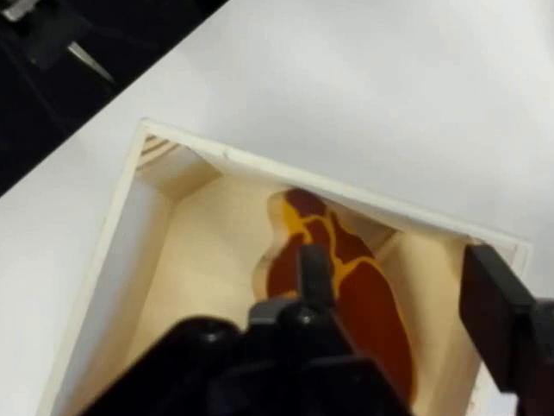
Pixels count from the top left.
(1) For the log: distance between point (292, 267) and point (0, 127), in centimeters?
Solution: 100.2 cm
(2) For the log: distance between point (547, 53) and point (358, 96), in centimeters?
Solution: 7.8 cm
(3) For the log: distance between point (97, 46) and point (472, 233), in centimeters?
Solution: 101.2 cm
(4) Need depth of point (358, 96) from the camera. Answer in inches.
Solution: 10.5 in
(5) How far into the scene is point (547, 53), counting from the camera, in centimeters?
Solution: 25.9 cm
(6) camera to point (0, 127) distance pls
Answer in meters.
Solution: 1.086 m
